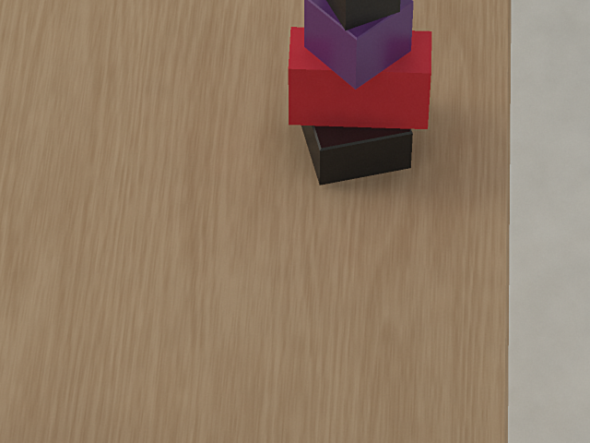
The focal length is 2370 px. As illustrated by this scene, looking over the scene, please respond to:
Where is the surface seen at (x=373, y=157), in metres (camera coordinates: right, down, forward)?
(0.047, -0.038, 1.399)

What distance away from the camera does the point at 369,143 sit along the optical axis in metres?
1.39

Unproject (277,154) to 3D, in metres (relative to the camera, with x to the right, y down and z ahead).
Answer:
(-0.010, -0.040, 1.424)

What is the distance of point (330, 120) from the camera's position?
1388 millimetres

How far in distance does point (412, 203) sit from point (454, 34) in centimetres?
13.7

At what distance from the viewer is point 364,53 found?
1.32 meters

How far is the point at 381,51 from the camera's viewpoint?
1336mm

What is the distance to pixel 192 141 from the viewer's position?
1430 millimetres

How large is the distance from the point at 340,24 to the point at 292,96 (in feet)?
0.24

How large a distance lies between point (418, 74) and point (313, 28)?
6.6cm

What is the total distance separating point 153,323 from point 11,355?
0.270 feet

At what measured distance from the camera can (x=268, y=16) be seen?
4.894 feet

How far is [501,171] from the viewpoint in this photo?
1.42m

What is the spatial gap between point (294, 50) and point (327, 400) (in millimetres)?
203

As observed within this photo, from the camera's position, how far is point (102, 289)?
136.4 centimetres

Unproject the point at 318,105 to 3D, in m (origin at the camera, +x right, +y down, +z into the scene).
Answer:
(0.014, -0.067, 1.378)

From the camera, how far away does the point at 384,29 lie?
4.343 ft

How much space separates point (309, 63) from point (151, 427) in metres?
0.23
